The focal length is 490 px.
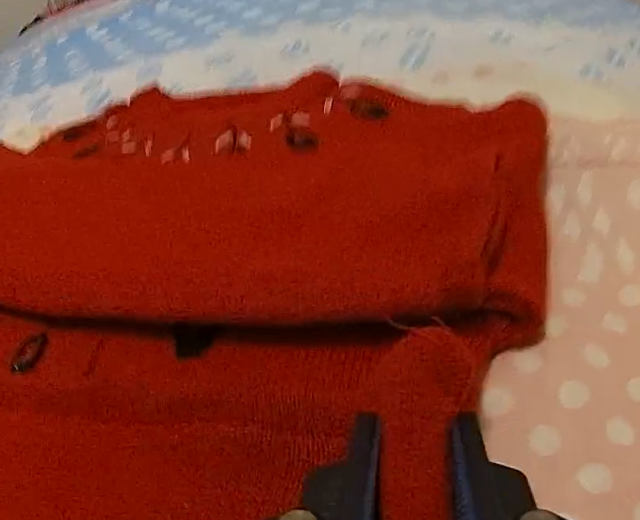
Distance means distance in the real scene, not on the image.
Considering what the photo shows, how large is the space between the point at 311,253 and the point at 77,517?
0.117 meters

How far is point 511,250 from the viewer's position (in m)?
0.159

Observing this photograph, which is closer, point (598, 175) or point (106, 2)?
point (598, 175)

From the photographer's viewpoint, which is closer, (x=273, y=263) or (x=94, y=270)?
(x=273, y=263)

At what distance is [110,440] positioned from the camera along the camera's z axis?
0.143 meters

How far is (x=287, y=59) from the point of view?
1.299ft

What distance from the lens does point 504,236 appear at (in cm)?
16.3

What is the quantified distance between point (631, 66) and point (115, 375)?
0.427 m

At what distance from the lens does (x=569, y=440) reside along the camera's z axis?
0.390 ft

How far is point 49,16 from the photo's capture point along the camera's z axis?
134.0cm

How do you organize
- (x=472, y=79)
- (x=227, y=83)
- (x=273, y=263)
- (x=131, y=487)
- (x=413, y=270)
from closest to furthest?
1. (x=131, y=487)
2. (x=413, y=270)
3. (x=273, y=263)
4. (x=472, y=79)
5. (x=227, y=83)

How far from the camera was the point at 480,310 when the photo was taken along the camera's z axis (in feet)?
0.484

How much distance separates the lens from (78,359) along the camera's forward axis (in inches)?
6.82

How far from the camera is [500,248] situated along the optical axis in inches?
6.22

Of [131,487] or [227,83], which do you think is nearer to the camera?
[131,487]

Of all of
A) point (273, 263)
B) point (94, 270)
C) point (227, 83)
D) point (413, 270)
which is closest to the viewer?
point (413, 270)

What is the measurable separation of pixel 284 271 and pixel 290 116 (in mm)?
170

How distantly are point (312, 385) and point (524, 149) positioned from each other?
14.1 centimetres

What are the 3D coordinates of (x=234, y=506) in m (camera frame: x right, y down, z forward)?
(-0.025, 0.064, 0.119)

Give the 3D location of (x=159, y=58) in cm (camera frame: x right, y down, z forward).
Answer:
(-17.0, -20.4, 45.9)

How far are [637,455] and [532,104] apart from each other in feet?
0.612

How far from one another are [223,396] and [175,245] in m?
0.074

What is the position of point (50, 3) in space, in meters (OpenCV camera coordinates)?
(-0.963, -0.876, 1.348)
